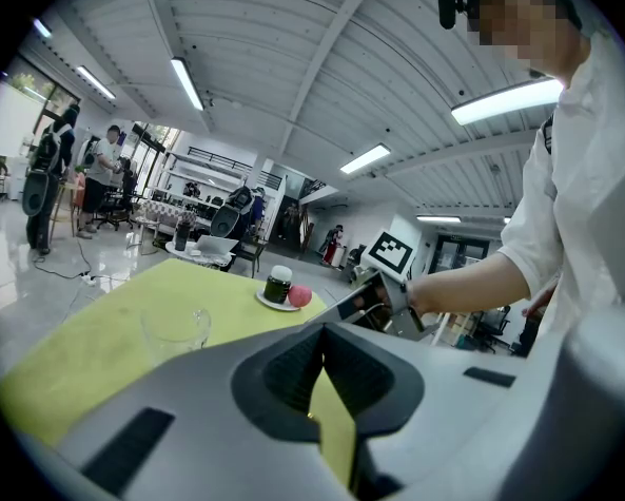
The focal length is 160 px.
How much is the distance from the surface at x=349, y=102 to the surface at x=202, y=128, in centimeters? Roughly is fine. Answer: 337 cm
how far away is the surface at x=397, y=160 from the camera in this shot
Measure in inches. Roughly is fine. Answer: 87 in
